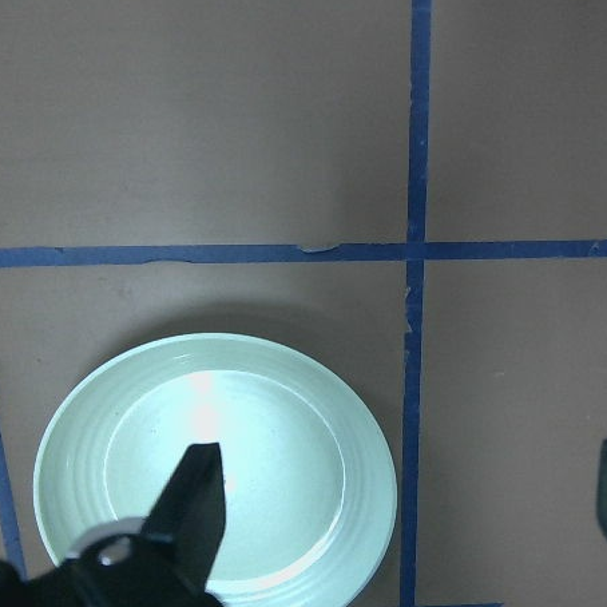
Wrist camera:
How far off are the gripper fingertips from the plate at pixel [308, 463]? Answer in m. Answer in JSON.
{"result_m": 0.214}
